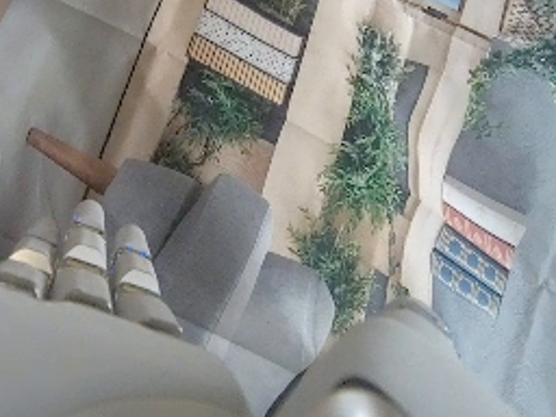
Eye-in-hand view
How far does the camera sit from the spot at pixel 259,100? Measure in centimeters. 57.8 cm
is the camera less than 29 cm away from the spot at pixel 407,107 no
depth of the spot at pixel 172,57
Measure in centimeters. 53.0 cm
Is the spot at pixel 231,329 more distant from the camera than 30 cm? yes
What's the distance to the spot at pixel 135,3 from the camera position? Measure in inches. 20.3 in
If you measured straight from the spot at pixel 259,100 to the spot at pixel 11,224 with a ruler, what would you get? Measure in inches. 12.3 in
